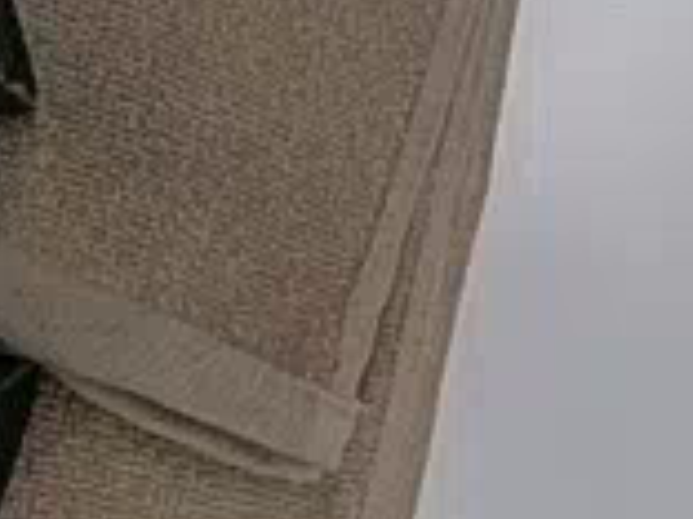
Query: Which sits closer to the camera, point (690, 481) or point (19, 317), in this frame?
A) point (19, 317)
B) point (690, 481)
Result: A) point (19, 317)
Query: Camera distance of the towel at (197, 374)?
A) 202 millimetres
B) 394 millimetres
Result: A) 202 millimetres
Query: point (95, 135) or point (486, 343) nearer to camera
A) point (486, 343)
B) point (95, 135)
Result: B) point (95, 135)
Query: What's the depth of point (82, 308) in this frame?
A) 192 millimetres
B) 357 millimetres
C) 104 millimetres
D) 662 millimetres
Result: A) 192 millimetres
